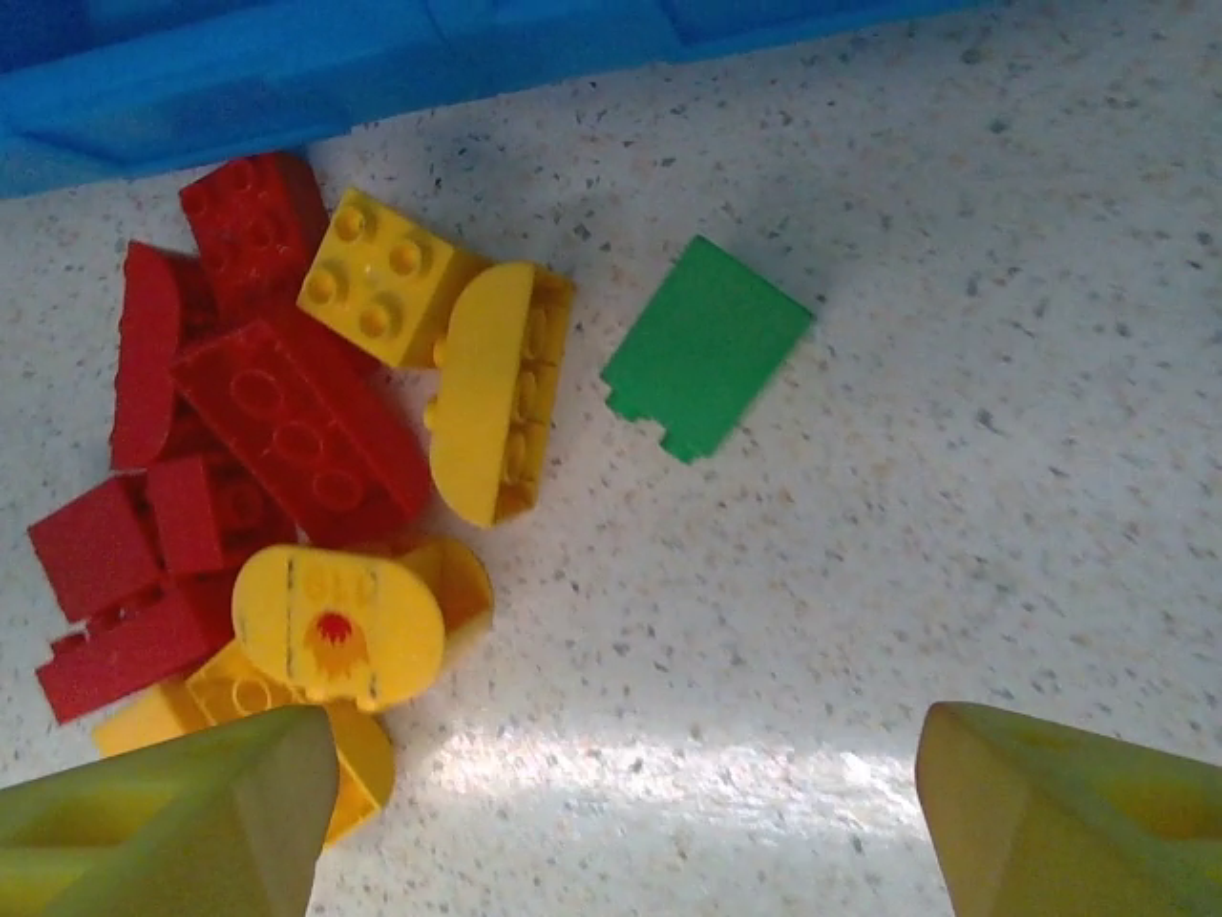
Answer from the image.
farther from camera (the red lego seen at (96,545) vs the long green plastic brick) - The red lego.
